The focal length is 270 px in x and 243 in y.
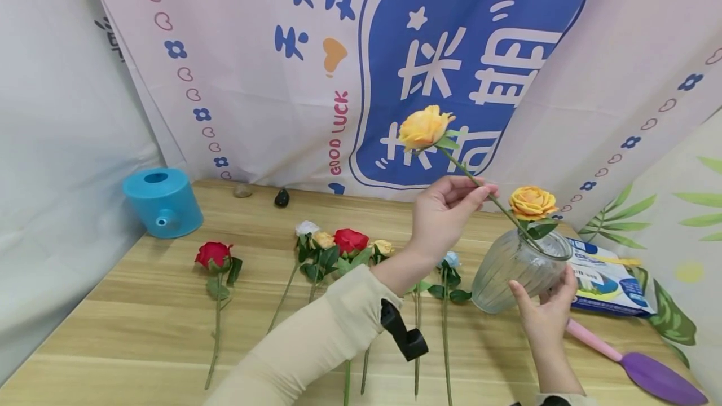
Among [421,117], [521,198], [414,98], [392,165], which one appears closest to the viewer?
[421,117]

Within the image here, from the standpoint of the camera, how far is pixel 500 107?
520 mm

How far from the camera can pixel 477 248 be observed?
0.620m

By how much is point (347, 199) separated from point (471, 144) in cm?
32.7

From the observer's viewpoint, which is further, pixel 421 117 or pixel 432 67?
pixel 432 67

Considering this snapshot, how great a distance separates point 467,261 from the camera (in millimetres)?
590

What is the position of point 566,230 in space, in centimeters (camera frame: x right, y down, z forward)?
(55.0, 8.5, 75.9)

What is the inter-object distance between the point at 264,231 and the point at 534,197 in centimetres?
49.5

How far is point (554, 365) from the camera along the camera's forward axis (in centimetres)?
34.8

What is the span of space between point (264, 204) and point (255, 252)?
0.509 feet

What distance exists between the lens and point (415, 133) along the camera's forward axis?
25.2cm

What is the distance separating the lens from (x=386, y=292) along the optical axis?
27.1 centimetres

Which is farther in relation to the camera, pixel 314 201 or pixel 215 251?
pixel 314 201

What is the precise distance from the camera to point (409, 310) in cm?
47.8

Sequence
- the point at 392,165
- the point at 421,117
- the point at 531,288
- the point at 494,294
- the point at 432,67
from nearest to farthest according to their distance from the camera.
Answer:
the point at 421,117, the point at 531,288, the point at 494,294, the point at 432,67, the point at 392,165

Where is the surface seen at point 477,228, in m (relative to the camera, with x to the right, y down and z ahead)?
(0.281, 0.071, 0.704)

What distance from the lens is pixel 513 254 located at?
40.6 centimetres

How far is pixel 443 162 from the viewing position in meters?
0.623

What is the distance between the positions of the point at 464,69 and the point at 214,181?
2.102ft

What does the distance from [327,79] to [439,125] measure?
0.301 meters

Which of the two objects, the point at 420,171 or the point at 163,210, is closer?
the point at 163,210

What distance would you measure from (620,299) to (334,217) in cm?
58.7

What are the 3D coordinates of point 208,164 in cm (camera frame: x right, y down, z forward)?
(-39.3, -10.7, 66.3)
